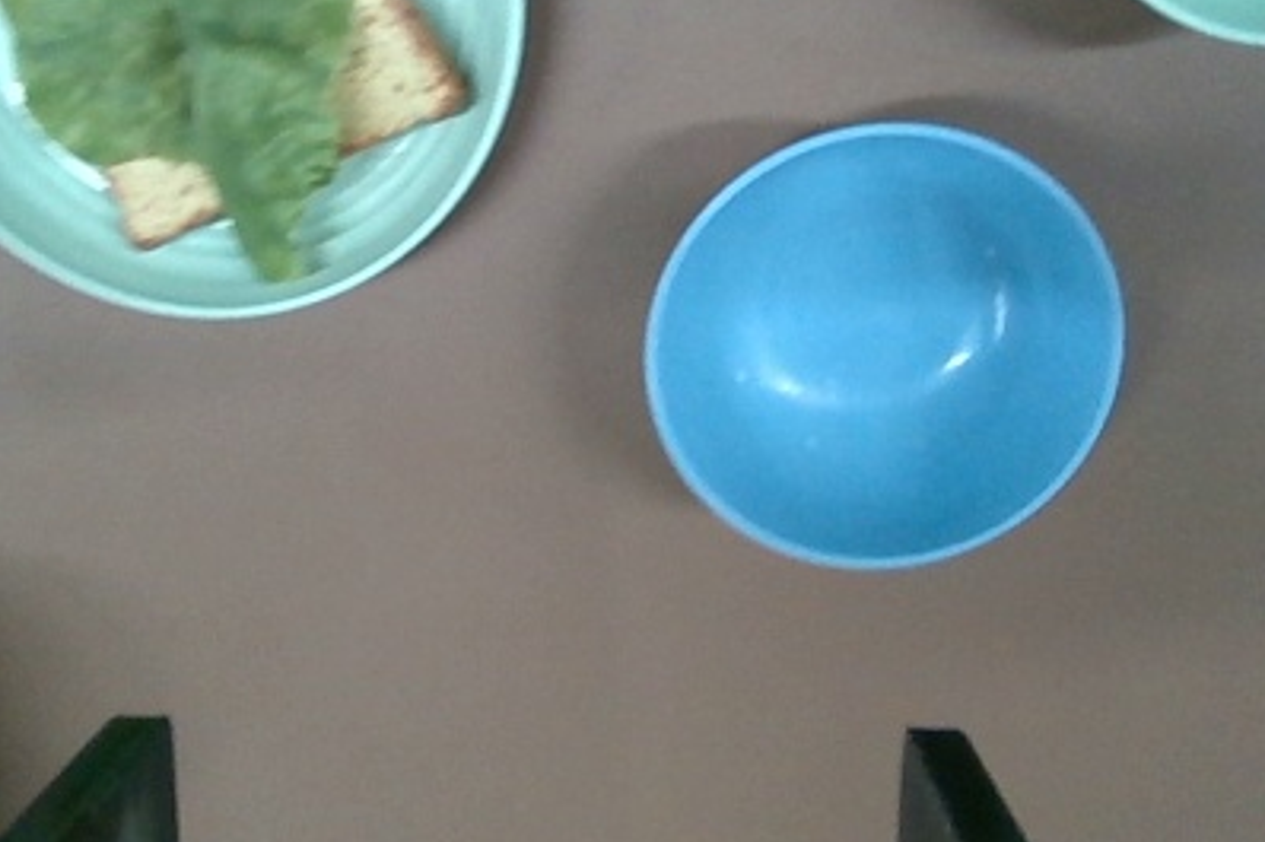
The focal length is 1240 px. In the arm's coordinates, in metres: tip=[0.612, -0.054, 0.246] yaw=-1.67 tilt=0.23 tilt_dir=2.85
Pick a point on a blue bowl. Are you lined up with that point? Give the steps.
Blue bowl: pixel (882, 341)
Spot straight below the gripper: (618, 282)
Error right in the picture ≈ 0.084 m
Error up in the picture ≈ -0.016 m
Picture right, in the arm's axes = (cos(yaw), sin(yaw)) = (cos(-1.67), sin(-1.67)) = (-0.099, -0.995)
Picture up, in the arm's axes = (-sin(yaw), cos(yaw)) = (0.995, -0.099)
Move = error right × picture right + error up × picture up = 0.084 × (-0.099, -0.995) + (-0.016) × (0.995, -0.099) = (-0.024, -0.082) m
Target = tip + move = (0.612, -0.054) + (-0.024, -0.082) = (0.588, -0.136) m
Length of the move = √((-0.024)² + (-0.082)²) = 0.085 m
Lined up (within 0.02 m)? 0.085 ≥ 0.02, so no
